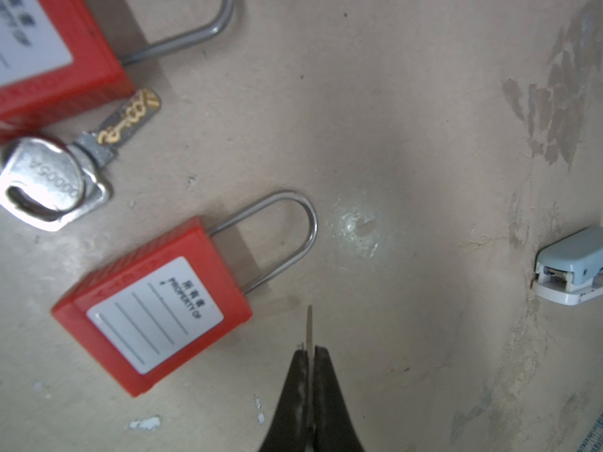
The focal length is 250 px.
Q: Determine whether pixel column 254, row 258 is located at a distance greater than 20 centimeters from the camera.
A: no
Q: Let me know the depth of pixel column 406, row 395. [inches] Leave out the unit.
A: 7.0
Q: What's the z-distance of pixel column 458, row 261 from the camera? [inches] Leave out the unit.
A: 6.7
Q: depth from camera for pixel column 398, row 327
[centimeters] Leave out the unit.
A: 16.0
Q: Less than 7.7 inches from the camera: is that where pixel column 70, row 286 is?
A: yes
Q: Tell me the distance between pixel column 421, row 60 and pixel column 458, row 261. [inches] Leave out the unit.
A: 4.7
